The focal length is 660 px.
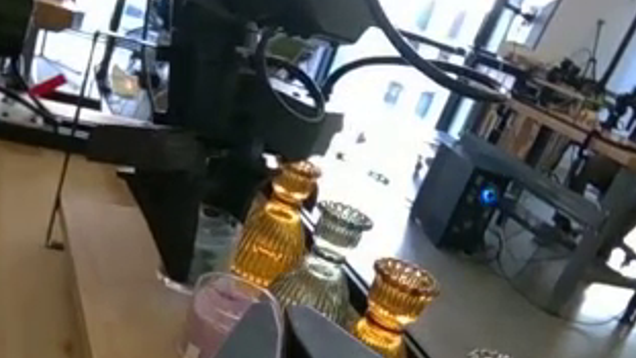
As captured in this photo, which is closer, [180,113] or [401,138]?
[180,113]

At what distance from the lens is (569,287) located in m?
3.32

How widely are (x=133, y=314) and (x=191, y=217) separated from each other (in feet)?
0.24

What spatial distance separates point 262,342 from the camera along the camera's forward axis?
88mm

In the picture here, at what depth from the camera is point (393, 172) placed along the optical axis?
4.29 meters

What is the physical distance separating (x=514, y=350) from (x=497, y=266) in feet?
3.12

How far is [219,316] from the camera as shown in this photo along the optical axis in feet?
1.22

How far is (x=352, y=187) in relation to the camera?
3.98 meters

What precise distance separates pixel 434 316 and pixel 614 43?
2806mm

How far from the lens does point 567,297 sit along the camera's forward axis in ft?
10.88

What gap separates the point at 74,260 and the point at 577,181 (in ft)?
11.07

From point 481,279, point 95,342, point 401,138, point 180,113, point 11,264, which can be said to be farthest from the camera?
point 401,138

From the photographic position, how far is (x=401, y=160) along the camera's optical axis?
175.32 inches

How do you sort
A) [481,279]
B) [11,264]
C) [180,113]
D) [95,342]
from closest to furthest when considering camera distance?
[95,342] < [180,113] < [11,264] < [481,279]

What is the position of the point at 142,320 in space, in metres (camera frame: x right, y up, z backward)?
(-0.111, -0.088, -0.403)

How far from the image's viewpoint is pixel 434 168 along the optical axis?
3.82 m

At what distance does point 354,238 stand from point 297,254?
0.09 meters

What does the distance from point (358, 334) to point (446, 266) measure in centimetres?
305.5

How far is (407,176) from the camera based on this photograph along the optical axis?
432.2 cm

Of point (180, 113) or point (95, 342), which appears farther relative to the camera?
point (180, 113)

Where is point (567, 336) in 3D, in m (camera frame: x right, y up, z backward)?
(1.069, -0.689, -2.998)

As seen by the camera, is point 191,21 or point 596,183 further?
point 596,183

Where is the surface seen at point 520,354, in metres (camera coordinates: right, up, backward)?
(0.783, -0.694, -2.682)
